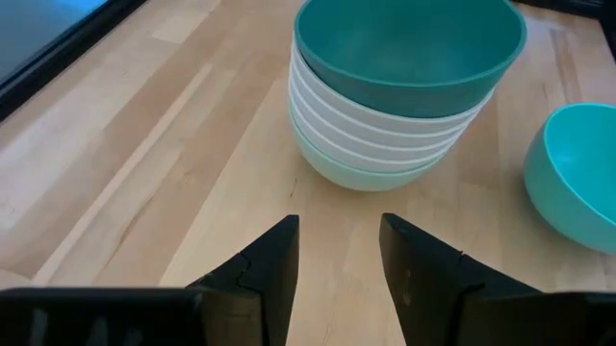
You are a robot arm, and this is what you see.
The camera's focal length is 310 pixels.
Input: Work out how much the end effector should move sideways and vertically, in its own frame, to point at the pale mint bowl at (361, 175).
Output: Move the gripper 3.1 cm to the right and 3.1 cm down.
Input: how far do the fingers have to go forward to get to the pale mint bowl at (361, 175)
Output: It's 14.2 cm.
